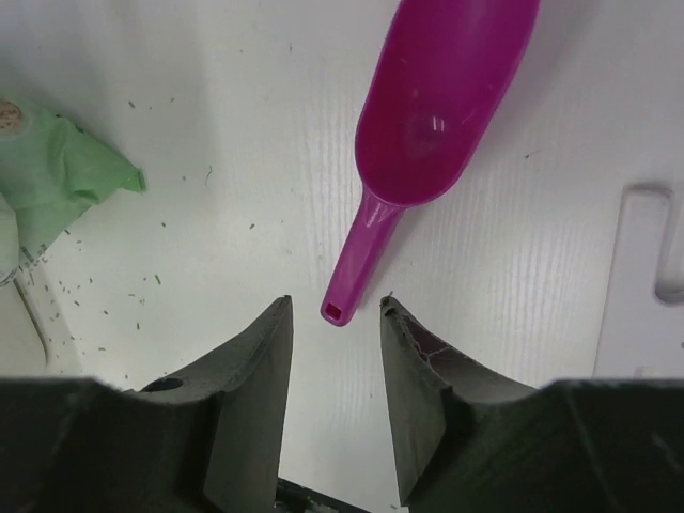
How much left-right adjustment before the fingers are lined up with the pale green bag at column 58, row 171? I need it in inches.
Approximately 8.5 inches to the left.
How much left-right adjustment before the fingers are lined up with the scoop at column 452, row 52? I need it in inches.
Approximately 1.9 inches to the right.
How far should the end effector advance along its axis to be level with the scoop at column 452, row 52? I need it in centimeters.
9.2 centimeters forward.
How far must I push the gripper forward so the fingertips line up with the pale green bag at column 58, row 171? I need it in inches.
Looks like 6.7 inches.
